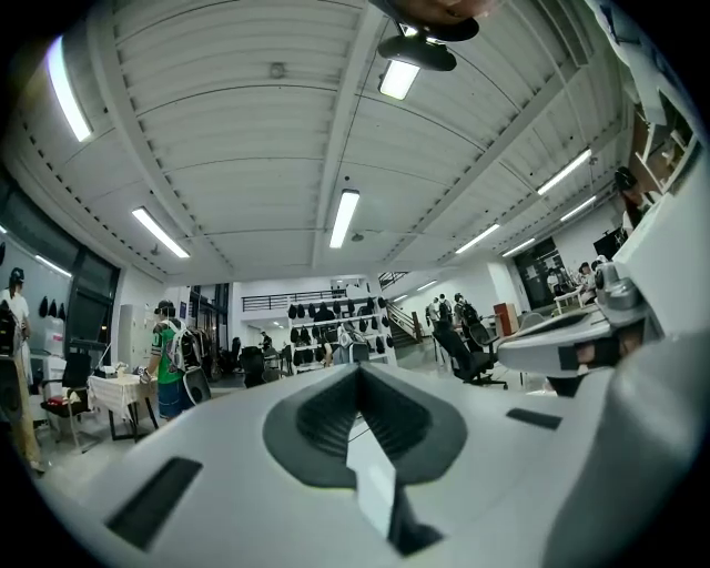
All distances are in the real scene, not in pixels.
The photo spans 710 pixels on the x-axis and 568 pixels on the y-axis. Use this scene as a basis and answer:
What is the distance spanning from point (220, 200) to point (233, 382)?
3.962 meters

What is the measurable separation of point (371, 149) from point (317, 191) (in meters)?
0.830

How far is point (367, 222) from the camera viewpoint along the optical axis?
2.772 meters

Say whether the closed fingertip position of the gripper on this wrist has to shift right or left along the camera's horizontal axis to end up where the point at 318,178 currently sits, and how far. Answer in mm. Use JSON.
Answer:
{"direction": "left", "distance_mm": 439}

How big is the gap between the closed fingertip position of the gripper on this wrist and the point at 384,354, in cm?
349.3

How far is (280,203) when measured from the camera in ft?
6.609

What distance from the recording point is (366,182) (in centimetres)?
196.2

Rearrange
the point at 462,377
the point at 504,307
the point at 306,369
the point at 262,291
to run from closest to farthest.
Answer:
the point at 462,377 → the point at 306,369 → the point at 504,307 → the point at 262,291

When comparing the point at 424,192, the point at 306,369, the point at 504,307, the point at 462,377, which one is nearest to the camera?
the point at 462,377

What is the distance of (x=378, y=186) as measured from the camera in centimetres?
206.4

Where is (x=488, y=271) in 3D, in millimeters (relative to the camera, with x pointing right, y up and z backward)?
(3996, 346, -4267)

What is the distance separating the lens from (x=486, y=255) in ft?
14.548

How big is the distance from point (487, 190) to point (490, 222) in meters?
1.350

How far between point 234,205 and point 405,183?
2315 mm

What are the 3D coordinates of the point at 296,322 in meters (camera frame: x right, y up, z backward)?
(-1.054, -0.711, -2.879)

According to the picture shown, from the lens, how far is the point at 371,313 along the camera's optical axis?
3.403 meters

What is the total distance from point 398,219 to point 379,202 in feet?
1.978

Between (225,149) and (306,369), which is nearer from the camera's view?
(225,149)

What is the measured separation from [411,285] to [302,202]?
391.2cm

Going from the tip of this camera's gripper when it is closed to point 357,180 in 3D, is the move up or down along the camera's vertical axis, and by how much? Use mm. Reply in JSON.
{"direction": "up", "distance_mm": 1337}

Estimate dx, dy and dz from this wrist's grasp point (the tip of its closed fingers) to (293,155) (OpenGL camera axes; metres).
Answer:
(-0.649, 1.368, -1.324)

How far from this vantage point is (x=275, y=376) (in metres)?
2.542

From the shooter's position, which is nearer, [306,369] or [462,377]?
[462,377]

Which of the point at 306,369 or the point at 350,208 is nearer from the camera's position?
the point at 350,208

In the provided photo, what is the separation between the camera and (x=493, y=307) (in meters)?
4.099

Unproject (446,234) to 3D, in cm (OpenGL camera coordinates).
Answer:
(206.7, 109.7, -347.0)

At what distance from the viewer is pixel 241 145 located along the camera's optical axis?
1161mm
